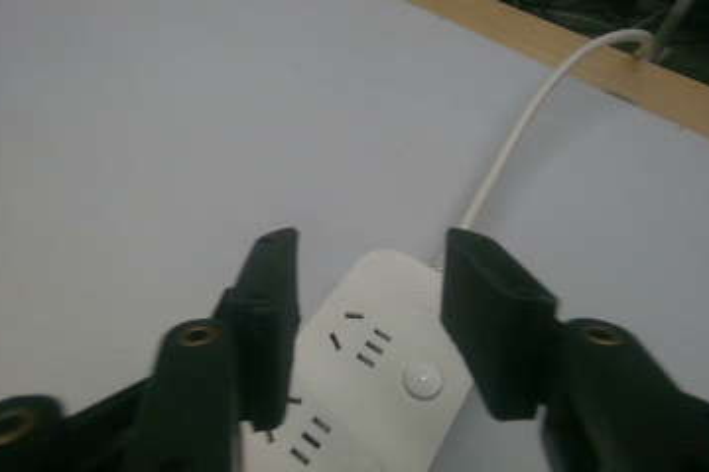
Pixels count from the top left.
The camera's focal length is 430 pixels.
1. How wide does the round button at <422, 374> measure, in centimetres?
1.4 cm
